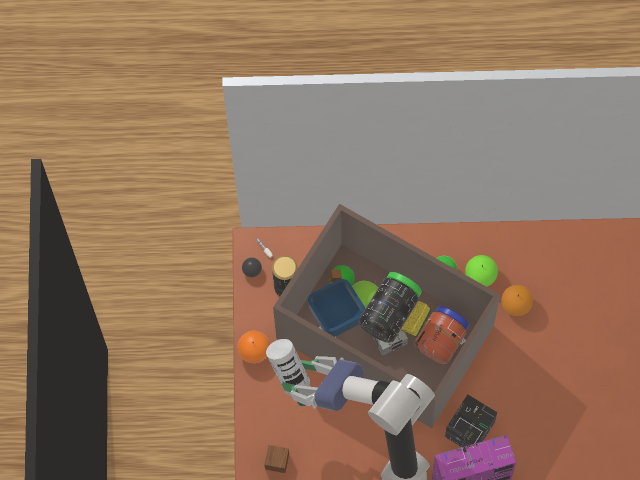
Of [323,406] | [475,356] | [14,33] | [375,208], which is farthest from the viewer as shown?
[14,33]

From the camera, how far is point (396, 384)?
434.9 centimetres

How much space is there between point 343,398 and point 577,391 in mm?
564

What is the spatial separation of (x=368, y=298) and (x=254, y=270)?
0.254m

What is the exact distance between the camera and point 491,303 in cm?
472.6

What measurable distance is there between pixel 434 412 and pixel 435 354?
5.57 inches

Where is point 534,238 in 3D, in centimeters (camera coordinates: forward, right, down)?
(500.2, 45.9, -0.3)

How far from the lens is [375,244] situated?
15.967 feet

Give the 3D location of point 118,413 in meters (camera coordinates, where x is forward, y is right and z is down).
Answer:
(5.857, -0.505, 0.435)

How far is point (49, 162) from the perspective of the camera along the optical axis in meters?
6.077

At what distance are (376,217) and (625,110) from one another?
2.801 ft

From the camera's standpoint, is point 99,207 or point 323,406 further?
point 99,207

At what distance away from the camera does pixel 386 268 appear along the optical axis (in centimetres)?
497.1

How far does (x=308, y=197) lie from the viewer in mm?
5601

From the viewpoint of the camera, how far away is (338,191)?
18.260 ft

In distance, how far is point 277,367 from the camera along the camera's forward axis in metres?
4.659

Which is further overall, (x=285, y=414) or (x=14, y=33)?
(x=14, y=33)

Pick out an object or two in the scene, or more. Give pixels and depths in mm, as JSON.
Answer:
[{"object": "block", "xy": [276, 459], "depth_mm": 4808}, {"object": "jar", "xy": [390, 307], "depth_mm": 4721}]
